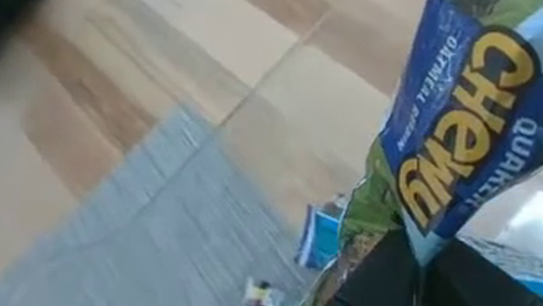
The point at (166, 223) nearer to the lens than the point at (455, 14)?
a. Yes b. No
b
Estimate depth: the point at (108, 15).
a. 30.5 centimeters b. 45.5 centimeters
b
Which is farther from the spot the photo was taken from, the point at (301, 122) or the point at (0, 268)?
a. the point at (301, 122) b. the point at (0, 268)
b
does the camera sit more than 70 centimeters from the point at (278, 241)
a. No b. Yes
a
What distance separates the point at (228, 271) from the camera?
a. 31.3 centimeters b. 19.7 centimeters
a
